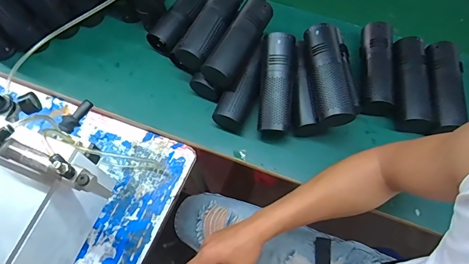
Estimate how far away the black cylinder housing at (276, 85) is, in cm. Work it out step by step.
Endpoints: (280, 32), (272, 137)
Physical span: about 17.7 cm
Span in the image = sqrt((280 - 272)^2 + (137 - 32)^2) = 105 px
Focal length: about 350 px
Distance from the camera = focal length * physical span / span in the image = 350 * 17.7 / 105 = 59.0 cm
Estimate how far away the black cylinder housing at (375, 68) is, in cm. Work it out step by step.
Endpoints: (375, 21), (378, 115)
Physical span: about 16.6 cm
Span in the image = sqrt((378 - 375)^2 + (115 - 21)^2) = 94 px
Distance from the camera = focal length * physical span / span in the image = 350 * 16.6 / 94 = 61.8 cm
